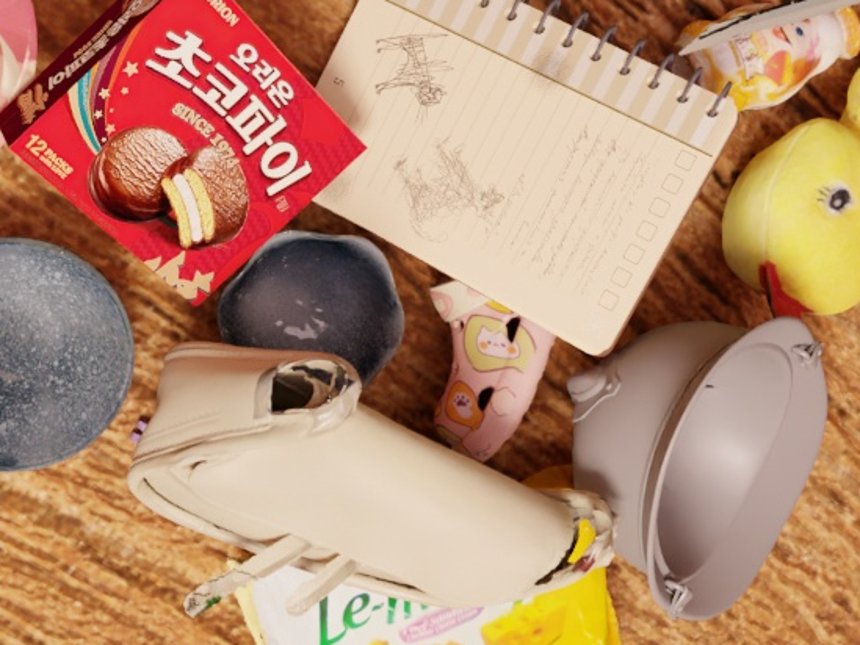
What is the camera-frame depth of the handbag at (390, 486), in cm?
77.8
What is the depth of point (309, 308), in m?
0.83
